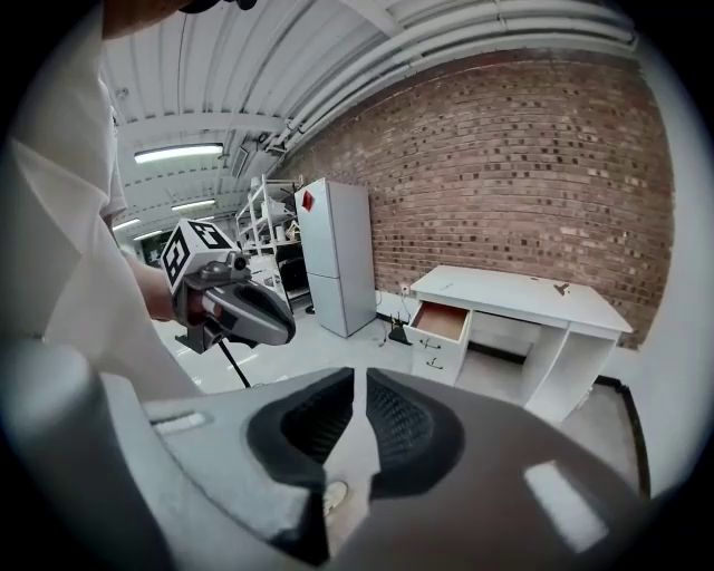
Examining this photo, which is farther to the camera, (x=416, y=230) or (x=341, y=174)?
(x=341, y=174)

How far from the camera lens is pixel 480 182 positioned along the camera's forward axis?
3.175ft

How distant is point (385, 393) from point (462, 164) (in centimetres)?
155.7

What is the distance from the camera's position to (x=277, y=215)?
7.317ft

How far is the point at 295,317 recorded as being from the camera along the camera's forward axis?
2315mm

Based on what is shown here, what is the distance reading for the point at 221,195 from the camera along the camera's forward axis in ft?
13.285

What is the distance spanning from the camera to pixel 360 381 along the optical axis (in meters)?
1.200

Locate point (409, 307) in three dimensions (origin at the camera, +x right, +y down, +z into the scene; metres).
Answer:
(0.559, 0.244, 1.747)

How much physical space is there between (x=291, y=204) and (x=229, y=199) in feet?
12.260

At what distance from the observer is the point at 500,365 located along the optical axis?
1.078m

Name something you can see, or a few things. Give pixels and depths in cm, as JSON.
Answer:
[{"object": "drawer", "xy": [444, 321], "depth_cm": 96.4}]

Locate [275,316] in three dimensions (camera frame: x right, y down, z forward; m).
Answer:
(-0.095, 0.037, 0.182)

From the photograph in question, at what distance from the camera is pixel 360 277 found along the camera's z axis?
175.4 centimetres

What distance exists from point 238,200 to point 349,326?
19.222 ft

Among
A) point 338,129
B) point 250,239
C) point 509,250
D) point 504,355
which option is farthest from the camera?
point 250,239

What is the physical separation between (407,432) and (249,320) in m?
0.165

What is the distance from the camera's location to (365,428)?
0.820m

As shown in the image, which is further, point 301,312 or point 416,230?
point 301,312
